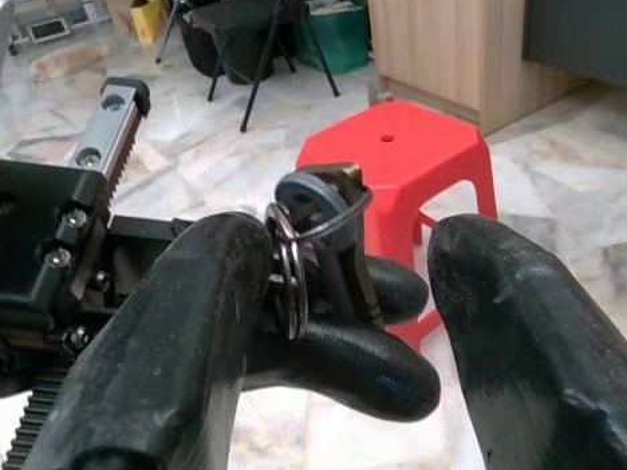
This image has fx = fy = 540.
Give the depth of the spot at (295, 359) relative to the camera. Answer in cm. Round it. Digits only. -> 12
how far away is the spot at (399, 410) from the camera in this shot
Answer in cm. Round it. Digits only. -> 13
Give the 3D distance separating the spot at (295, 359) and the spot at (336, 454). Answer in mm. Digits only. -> 886
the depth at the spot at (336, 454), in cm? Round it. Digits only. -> 93
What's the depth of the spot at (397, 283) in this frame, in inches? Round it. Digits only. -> 5
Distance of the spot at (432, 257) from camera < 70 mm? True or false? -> False
